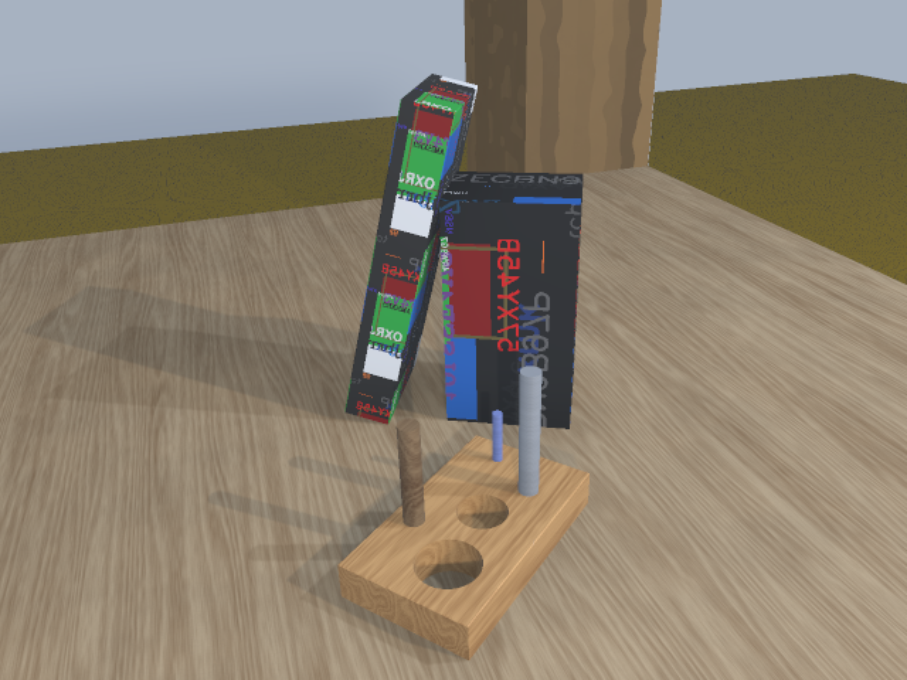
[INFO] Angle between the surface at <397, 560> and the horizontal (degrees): 0
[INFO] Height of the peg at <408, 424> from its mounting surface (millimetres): 50
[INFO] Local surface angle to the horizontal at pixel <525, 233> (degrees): 90
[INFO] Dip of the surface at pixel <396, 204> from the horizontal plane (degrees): 90
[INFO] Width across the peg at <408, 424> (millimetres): 10
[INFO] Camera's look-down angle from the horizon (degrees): 27
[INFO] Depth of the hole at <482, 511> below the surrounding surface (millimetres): 12
